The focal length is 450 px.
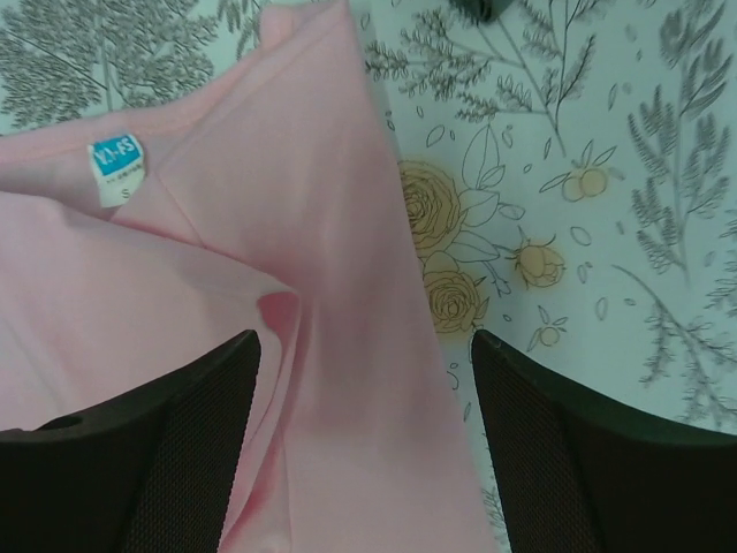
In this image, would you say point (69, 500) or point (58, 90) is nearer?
point (69, 500)

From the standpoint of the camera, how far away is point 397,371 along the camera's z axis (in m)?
0.193

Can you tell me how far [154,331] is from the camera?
0.189m

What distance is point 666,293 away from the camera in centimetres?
17.9

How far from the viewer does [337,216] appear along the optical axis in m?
0.187

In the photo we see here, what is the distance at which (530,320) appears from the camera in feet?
0.609

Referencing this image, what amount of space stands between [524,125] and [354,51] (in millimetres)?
72

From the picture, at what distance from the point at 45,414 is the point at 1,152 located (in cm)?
12.2

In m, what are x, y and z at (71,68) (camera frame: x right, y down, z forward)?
(-0.130, -0.093, 0.196)

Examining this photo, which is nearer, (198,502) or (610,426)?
(610,426)

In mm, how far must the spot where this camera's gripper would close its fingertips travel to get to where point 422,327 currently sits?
47

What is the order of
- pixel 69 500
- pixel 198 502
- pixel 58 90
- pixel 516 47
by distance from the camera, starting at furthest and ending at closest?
pixel 58 90
pixel 516 47
pixel 198 502
pixel 69 500

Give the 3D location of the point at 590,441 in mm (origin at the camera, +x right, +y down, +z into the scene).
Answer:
(35, 25, 70)

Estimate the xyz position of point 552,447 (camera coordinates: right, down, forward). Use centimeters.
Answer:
(3.4, 3.1, 8.5)

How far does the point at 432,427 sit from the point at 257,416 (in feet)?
0.241

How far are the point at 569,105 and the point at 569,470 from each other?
148 mm

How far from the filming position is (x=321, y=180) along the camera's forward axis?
0.184 meters

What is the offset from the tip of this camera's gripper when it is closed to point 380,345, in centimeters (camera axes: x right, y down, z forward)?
(0.6, 0.8, 4.4)

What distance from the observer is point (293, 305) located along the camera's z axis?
0.597 feet

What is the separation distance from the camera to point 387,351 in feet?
0.633

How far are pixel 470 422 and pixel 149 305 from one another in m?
0.143

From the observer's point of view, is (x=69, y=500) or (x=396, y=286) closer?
(x=69, y=500)

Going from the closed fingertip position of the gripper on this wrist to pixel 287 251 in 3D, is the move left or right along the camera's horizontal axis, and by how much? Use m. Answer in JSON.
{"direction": "left", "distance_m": 0.032}

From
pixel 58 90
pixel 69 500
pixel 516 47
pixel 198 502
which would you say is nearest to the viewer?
pixel 69 500

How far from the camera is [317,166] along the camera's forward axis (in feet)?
0.596

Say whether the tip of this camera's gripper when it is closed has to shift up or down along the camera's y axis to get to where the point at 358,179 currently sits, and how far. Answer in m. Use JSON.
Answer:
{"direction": "up", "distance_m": 0.061}

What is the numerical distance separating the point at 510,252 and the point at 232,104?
12.3 cm
